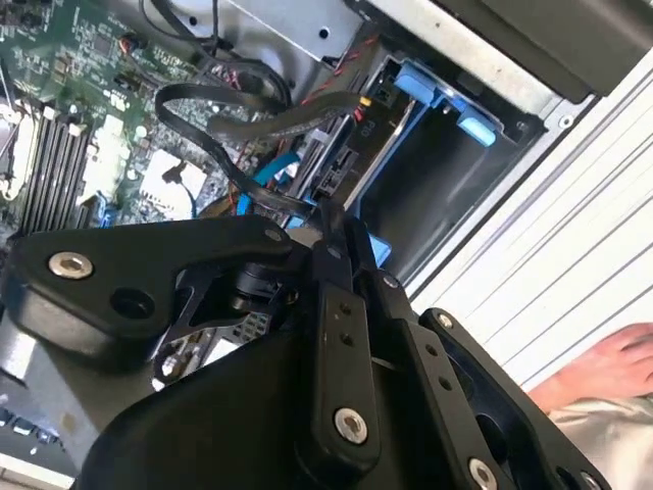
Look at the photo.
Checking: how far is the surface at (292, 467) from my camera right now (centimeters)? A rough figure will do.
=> 6 centimeters
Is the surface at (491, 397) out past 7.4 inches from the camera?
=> no
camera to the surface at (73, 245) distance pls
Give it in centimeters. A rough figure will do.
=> 7 centimeters
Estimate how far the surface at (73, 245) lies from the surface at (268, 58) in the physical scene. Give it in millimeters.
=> 257 millimeters
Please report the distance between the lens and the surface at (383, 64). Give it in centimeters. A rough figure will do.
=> 16 centimeters
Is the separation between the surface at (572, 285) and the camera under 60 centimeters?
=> yes
